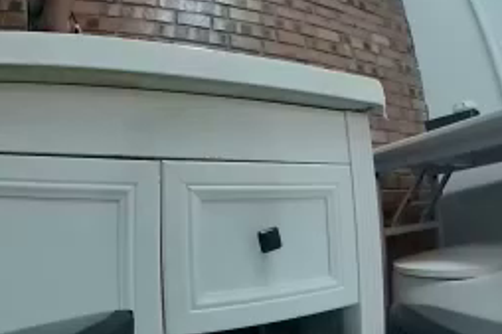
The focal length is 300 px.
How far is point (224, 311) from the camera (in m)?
0.357
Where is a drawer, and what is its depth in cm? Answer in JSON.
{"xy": [255, 238], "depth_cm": 39.3}
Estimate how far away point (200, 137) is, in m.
0.393
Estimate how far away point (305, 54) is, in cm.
103.1
